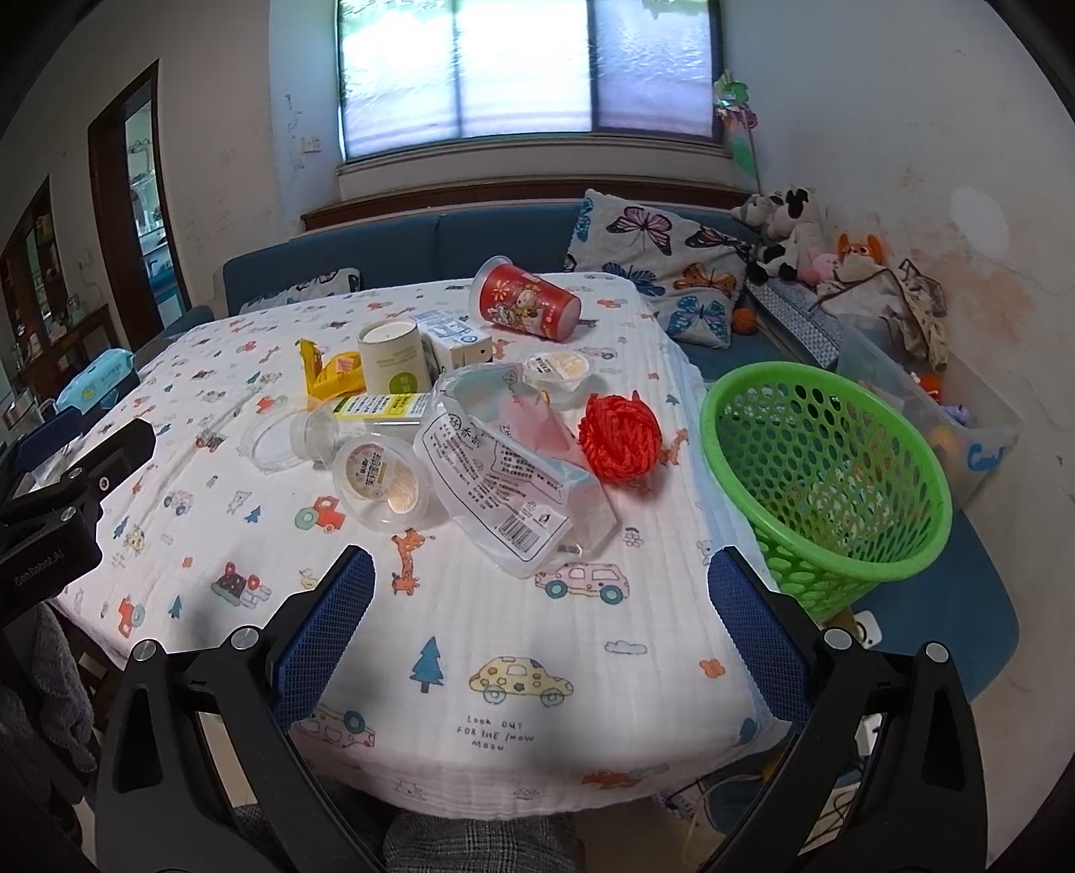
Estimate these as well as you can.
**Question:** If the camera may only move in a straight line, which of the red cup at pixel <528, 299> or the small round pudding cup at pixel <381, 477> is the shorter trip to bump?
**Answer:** the small round pudding cup

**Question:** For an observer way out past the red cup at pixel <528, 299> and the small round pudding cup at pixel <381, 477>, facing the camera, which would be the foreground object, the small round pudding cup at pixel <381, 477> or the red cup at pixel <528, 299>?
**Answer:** the red cup

